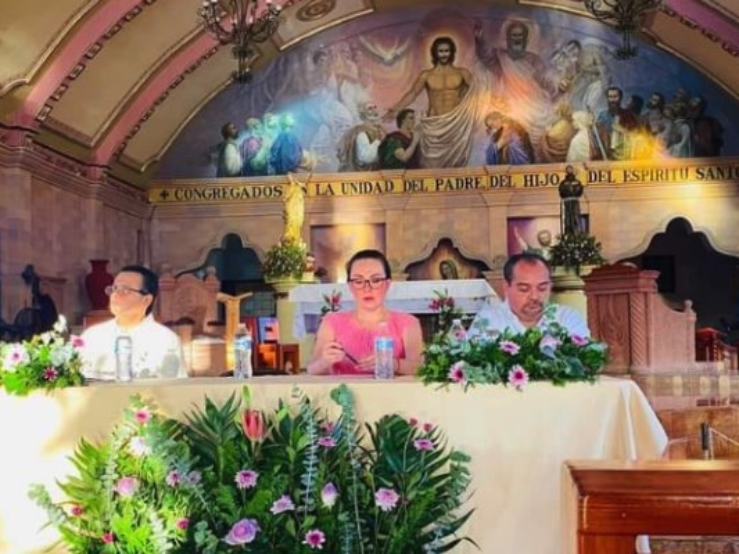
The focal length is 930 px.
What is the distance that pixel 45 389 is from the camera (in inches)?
142

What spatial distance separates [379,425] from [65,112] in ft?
43.3

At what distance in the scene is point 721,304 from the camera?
22.3 m

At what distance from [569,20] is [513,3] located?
1164 millimetres

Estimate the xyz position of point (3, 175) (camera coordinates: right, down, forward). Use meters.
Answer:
(-5.43, -1.51, 13.73)

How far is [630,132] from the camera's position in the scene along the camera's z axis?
18.6 metres

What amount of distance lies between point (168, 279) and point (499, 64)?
9.60 m

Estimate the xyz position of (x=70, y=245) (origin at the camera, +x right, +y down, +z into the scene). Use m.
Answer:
(-5.16, -0.54, 15.98)

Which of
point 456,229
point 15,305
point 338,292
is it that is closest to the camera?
point 338,292

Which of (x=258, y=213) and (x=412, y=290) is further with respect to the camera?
(x=258, y=213)

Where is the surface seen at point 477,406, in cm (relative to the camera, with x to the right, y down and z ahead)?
(39, 47, 341)

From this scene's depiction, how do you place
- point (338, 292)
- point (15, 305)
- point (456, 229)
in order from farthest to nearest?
point (456, 229) → point (15, 305) → point (338, 292)

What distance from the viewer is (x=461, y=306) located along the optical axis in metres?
10.5

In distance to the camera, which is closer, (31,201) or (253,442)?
(253,442)

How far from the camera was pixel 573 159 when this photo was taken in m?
18.6

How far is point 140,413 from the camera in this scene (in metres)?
3.35

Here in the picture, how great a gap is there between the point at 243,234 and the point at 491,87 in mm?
5971

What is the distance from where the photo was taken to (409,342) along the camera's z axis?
4.58 m

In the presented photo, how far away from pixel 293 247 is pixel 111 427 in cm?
1247

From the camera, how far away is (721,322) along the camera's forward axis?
20872 mm

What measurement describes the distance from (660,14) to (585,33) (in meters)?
2.20

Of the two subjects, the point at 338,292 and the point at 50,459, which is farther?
the point at 338,292

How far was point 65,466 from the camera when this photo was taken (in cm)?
355
